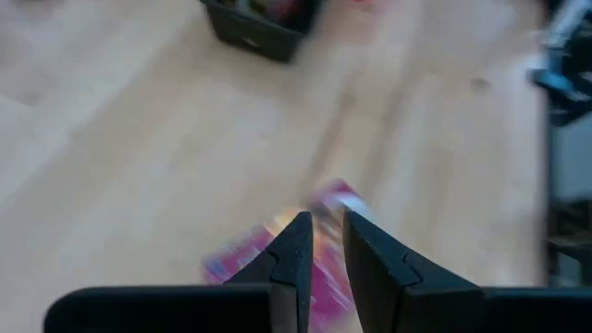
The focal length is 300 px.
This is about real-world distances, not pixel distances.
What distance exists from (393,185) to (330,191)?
91mm

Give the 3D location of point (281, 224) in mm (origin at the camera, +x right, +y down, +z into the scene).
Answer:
(-11, 37, 204)

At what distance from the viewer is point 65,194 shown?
21.9 cm

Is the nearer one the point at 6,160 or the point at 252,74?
the point at 6,160

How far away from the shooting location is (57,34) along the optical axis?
0.920 ft

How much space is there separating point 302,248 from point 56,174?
23.7 centimetres

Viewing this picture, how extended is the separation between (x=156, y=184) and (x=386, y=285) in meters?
0.22

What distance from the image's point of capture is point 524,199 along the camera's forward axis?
307 millimetres

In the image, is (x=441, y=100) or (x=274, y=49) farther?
(x=441, y=100)

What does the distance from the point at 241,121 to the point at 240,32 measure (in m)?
0.09

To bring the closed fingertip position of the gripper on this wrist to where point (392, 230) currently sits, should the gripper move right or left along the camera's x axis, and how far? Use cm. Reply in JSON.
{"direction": "right", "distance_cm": 7.3}

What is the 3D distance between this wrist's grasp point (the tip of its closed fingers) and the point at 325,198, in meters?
0.11

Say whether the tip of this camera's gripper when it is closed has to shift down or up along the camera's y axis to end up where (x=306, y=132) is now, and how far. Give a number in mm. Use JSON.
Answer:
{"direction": "up", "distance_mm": 55}

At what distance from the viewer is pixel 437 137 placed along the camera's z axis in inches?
12.63

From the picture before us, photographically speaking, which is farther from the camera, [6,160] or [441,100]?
[441,100]

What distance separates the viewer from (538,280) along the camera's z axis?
269 mm

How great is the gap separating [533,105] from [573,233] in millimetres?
192

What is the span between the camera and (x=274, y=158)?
270mm

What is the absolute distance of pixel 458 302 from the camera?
4.1cm

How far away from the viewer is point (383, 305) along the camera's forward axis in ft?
0.22

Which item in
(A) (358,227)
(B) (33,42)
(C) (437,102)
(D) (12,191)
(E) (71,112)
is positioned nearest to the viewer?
(A) (358,227)

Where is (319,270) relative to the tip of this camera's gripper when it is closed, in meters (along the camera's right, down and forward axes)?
(0.004, 0.046, 0.084)

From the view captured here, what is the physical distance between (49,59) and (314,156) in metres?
0.26

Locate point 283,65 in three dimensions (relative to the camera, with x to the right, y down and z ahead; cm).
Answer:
(-1.6, -11.2, 32.0)

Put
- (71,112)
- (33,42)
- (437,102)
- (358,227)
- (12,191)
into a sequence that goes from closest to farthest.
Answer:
(358,227) → (12,191) → (71,112) → (33,42) → (437,102)

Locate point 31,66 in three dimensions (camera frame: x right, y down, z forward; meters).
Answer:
(-0.234, -0.091, 0.260)

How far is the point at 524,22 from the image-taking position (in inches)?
18.03
